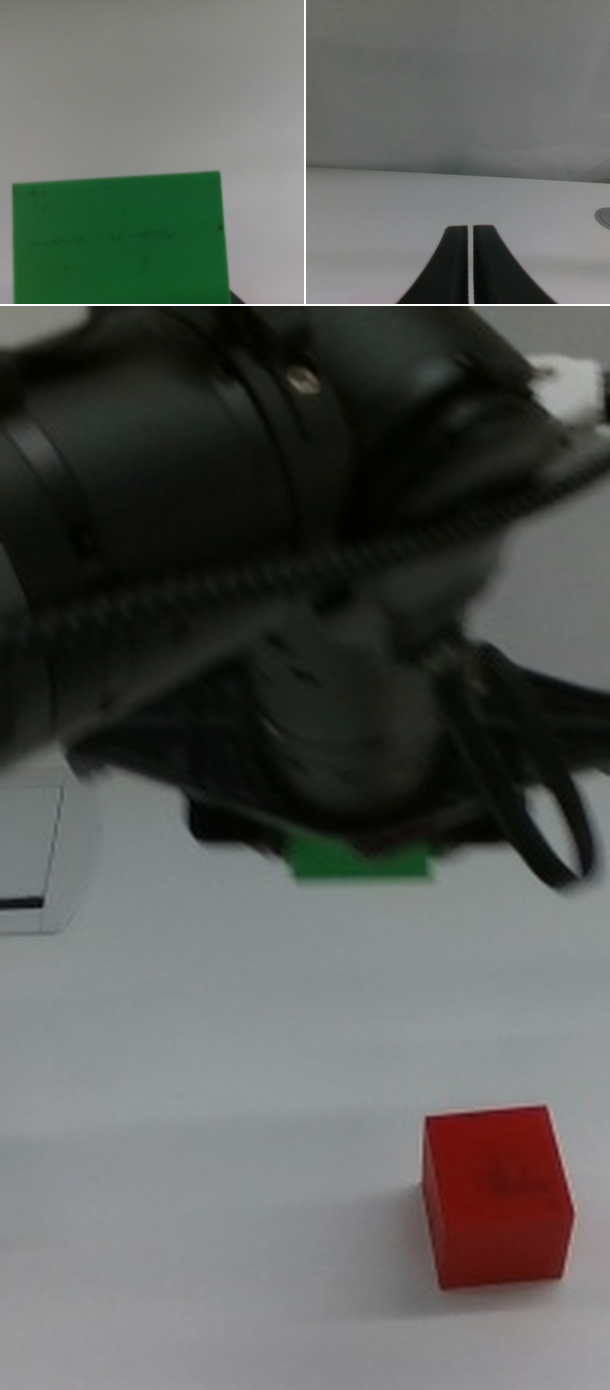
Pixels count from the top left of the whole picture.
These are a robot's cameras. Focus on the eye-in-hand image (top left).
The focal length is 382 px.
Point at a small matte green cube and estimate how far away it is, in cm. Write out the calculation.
Location: (118, 241)
Endpoints: (13, 240), (225, 237)
Apparent size = √((225 - 13)² + (240 - 237)²) = 212 px
True size ≈ 5.1 cm
Depth = focal length · true size / apparent size = 382 · 5.1 / 212 = 9.2 cm
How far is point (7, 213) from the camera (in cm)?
31.3
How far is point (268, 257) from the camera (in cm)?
30.1
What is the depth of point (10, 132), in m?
0.325
